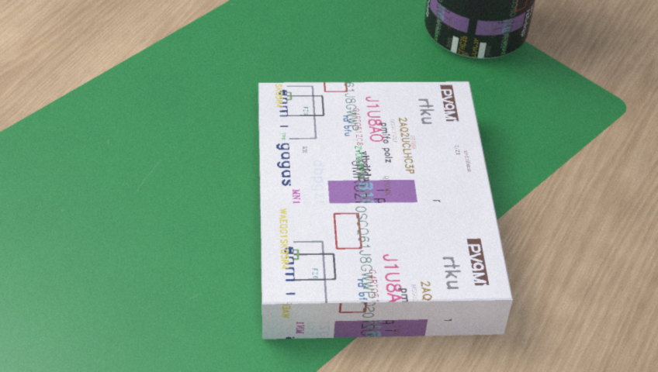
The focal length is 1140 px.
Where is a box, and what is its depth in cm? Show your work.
Pixel: (376, 213)
Endpoints: (260, 211), (493, 207)
Apparent size = sqrt((493 - 260)^2 + (211 - 207)^2) = 233 px
True size: about 13.4 cm
Distance from the camera = focal length * true size / apparent size = 1140 * 13.4 / 233 = 65.6 cm
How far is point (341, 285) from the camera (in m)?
0.614
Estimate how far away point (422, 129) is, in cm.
69.7
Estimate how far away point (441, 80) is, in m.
0.778
